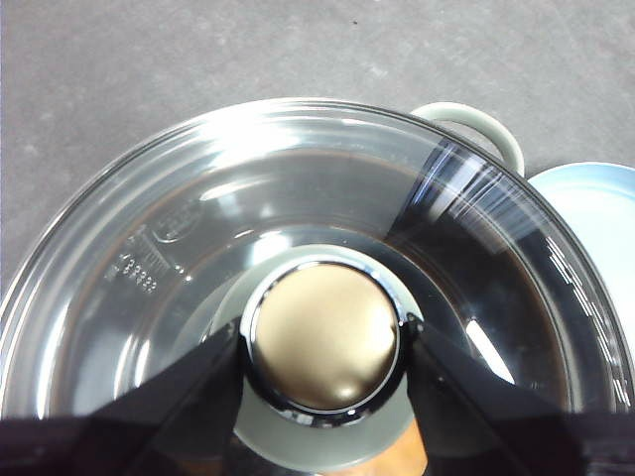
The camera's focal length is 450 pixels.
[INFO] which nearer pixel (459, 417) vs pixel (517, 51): pixel (459, 417)
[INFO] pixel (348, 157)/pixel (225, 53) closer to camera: pixel (348, 157)
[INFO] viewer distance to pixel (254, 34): 41.4 cm
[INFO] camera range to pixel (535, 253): 21.0 cm
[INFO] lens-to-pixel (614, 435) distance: 6.1 cm
